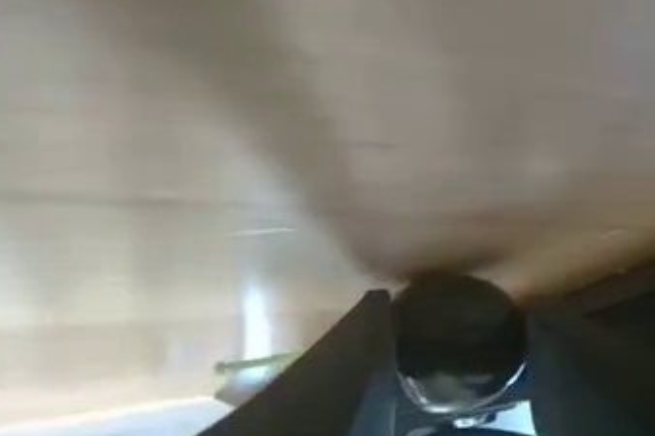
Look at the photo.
The separation between the fingertips and the small round dark berry measures 0.5cm.
